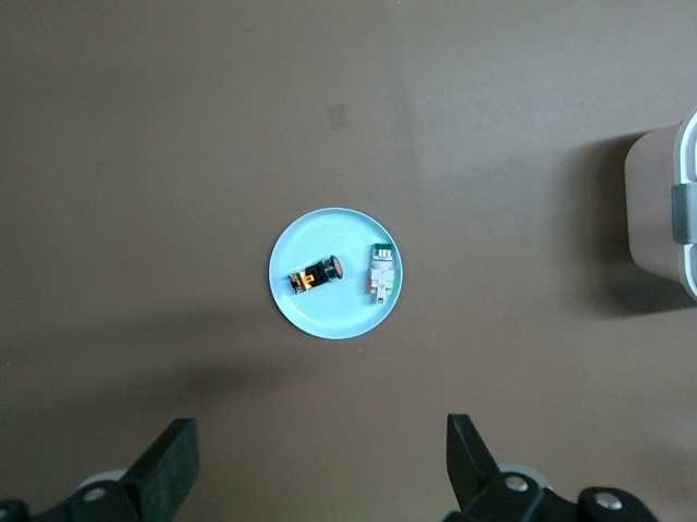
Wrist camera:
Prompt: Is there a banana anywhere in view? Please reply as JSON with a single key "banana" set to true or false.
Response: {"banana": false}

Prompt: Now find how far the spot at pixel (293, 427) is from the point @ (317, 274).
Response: 245 mm.

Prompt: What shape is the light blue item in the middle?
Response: A round, flat disc

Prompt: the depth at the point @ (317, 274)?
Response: 573 mm.

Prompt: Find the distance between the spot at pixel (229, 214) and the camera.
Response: 590 mm.

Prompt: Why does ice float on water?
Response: Ice floats because water expands as it freezes, making ice less dense than liquid water.

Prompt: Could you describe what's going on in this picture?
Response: A plate holding two small objects, one mostly black with orange and one mostly white with green, sits on a plain brownish-grey surface. Part of a pale container with a grey latch shows at the right edge. Two dark gripper fingers reach in from the bottom.

